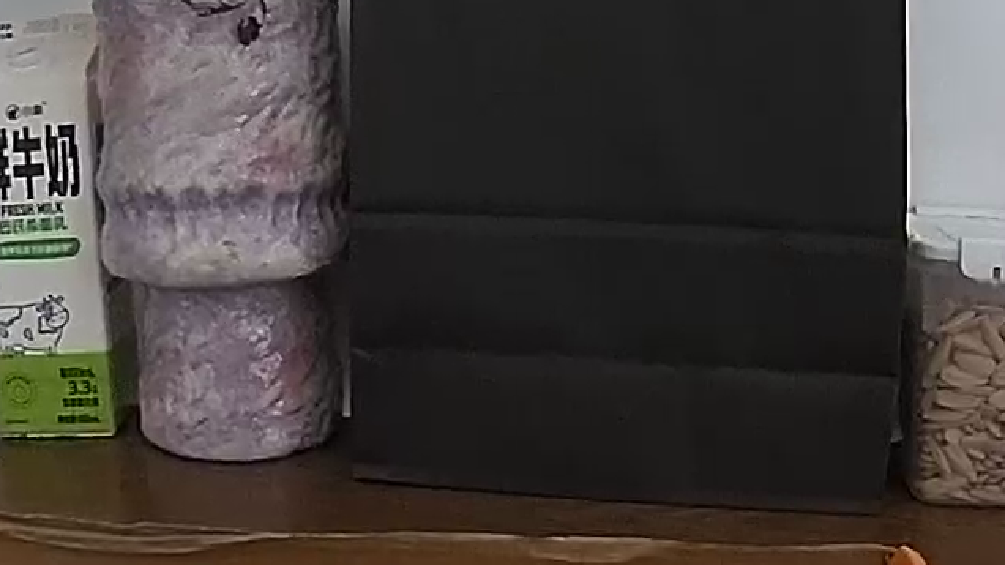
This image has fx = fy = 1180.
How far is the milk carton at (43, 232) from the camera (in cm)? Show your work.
Actual size: about 23.1 cm
Edge pixels: (23, 23), (63, 434)
Size in pixels = sqrt((63 - 23)^2 + (434 - 23)^2) = 413 px
Distance = focal length * actual size / size in pixels = 1180 * 23.1 / 413 = 66.0 cm
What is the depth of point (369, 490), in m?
0.560
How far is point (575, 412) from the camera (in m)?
0.526
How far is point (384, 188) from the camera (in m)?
0.534
